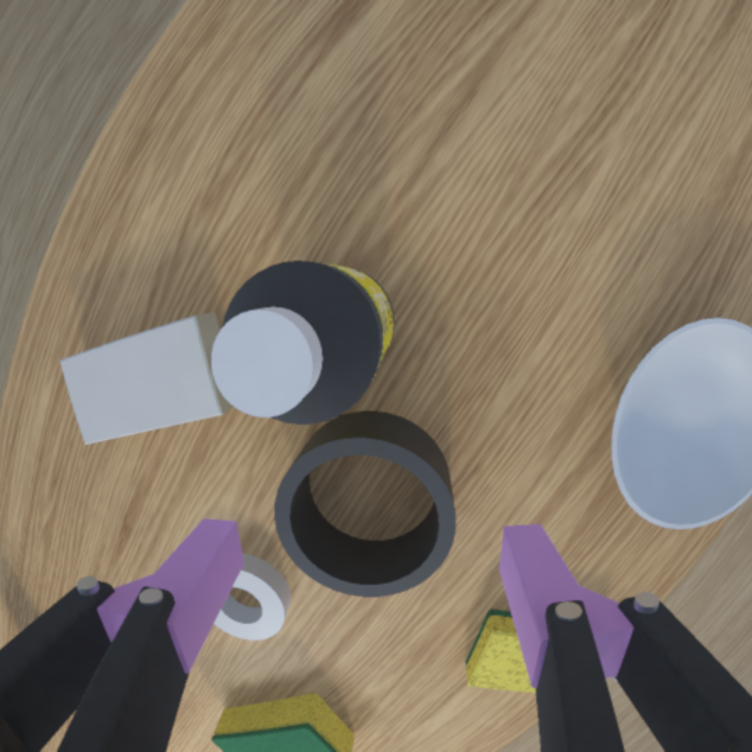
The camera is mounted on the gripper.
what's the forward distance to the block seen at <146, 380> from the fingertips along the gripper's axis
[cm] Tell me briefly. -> About 13.9 centimeters along the axis.
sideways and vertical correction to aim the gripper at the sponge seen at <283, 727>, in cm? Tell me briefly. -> Just 8.6 centimeters to the left and 25.8 centimeters down.
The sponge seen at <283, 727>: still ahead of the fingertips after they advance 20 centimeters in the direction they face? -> No
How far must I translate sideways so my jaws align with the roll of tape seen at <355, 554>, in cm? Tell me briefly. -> 2.2 centimeters to the left, roughly.
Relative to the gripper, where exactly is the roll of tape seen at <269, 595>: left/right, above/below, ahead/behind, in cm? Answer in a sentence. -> It needs 8.1 centimeters to the left, 13.6 centimeters down and 14.2 centimeters forward.
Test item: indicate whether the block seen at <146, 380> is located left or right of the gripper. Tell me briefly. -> Left for the block seen at <146, 380>.
